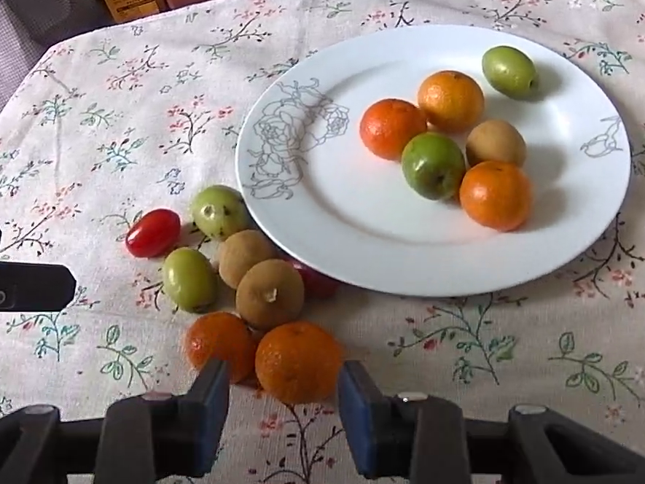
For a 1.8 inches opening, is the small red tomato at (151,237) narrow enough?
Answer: yes
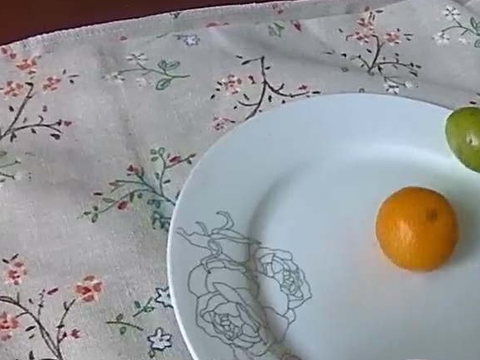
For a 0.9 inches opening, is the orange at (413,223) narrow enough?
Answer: no
